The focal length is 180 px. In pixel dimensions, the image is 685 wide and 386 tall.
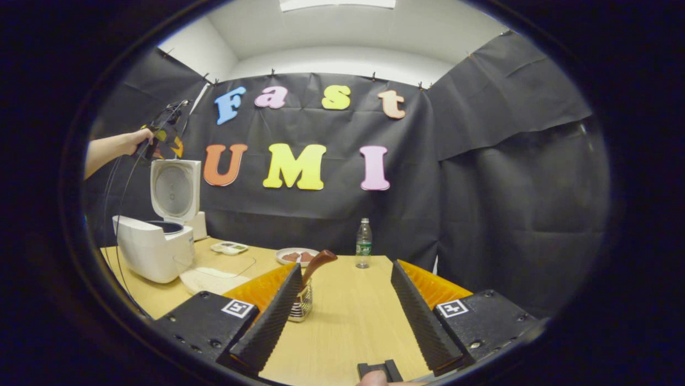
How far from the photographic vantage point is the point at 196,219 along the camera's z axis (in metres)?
0.67

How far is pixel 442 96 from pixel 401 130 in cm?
48.5

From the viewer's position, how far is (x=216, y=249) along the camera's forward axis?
61.2cm

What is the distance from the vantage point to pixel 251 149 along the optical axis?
95.4 centimetres

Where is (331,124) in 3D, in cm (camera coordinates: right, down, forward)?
(-6.7, -48.3, 102.8)

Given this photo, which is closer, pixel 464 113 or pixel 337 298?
pixel 337 298

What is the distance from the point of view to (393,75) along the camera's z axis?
3.845 feet

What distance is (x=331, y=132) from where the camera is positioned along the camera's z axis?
1.02 meters

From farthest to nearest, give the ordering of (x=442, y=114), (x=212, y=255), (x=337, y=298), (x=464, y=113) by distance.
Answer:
(x=442, y=114) → (x=464, y=113) → (x=212, y=255) → (x=337, y=298)

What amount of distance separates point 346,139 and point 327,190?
36.7 centimetres

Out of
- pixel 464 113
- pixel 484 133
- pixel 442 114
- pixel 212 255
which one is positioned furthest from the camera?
pixel 442 114

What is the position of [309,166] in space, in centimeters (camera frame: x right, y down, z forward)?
(-18.7, -17.2, 98.7)

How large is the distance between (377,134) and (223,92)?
1.26 m

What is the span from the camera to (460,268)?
74.1 centimetres

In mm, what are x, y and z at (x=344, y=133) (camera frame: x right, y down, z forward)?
(12, -417, 1029)

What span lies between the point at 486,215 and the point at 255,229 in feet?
4.09

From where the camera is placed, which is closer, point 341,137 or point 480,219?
point 480,219

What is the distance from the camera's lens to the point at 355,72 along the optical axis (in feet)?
3.79

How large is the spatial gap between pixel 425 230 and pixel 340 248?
21.21 inches

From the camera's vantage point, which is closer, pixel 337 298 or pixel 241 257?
pixel 337 298

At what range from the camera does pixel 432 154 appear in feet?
3.37

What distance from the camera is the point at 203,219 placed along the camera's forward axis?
73.7 cm

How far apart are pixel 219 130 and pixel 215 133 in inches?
1.35
